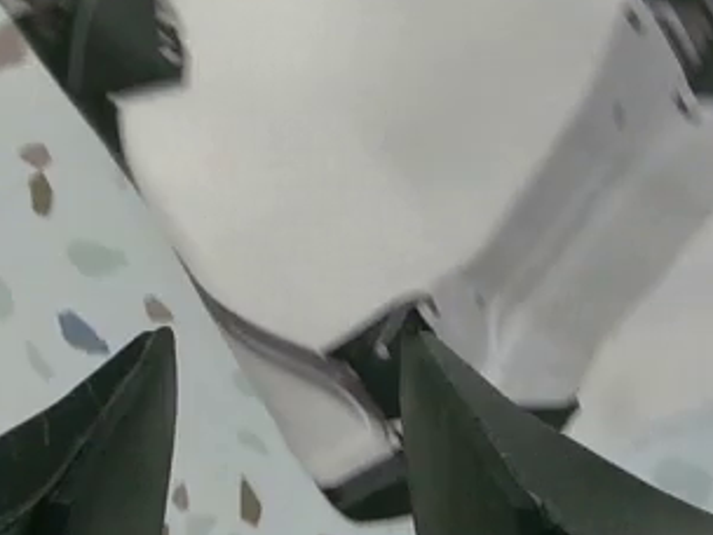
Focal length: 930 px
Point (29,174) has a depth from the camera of 0.280 m.
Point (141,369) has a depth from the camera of 0.121 m.
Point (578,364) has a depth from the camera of 0.237 m.
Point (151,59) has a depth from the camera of 0.224 m.
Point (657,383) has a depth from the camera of 0.246 m.
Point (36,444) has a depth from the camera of 0.094 m.
